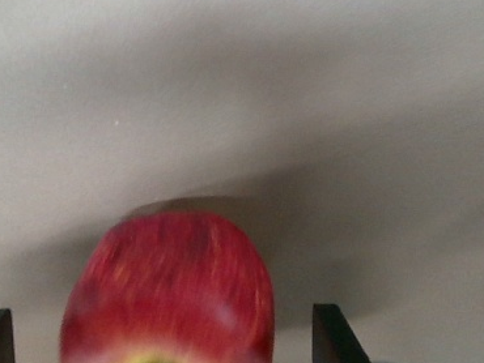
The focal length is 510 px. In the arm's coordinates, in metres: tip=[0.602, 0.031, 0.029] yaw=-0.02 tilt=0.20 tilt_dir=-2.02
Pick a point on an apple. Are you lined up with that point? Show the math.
Apple: at (168, 324)
Spot straight below the gripper: (165, 318)
Error right in the picture ~ 0.006 m
Error up in the picture ~ 0.019 m
Picture right, in the arm's axes = (cos(yaw), sin(yaw)) = (cos(-0.02), sin(-0.02)) = (1.000, -0.020)
Picture up, in the arm's axes = (-sin(yaw), cos(yaw)) = (0.020, 1.000)
Move = error right * picture right + error up * picture up = 0.006 * (1.000, -0.020) + 0.019 * (0.020, 1.000) = (0.006, 0.019) m
Target = tip + move = (0.602, 0.031) + (0.006, 0.019) = (0.608, 0.050) m
Distance to move = sqrt(0.006**2 + 0.019**2) = 0.01992 m
Lined up (within 0.02 m)? 0.01992 < 0.02, so yes
